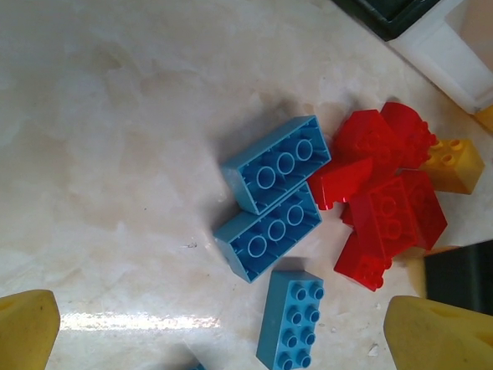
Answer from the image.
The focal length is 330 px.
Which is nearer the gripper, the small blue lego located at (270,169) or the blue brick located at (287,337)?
The small blue lego.
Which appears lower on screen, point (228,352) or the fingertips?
Point (228,352).
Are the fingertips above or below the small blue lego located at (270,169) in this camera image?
Below.
